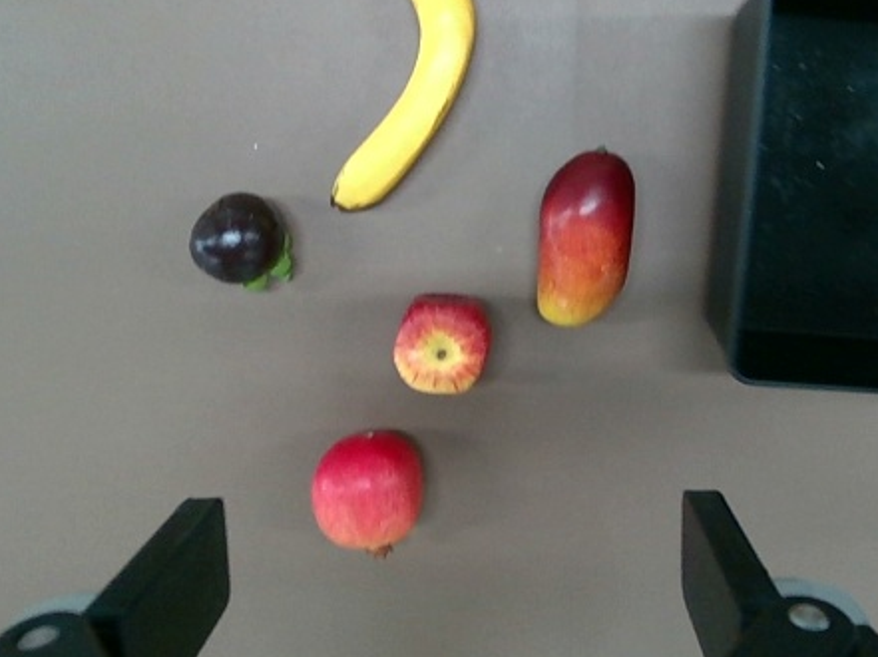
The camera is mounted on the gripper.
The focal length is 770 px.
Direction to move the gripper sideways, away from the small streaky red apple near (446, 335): right.
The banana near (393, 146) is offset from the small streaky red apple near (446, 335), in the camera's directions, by 4 centimetres left, 12 centimetres up and 1 centimetre forward.
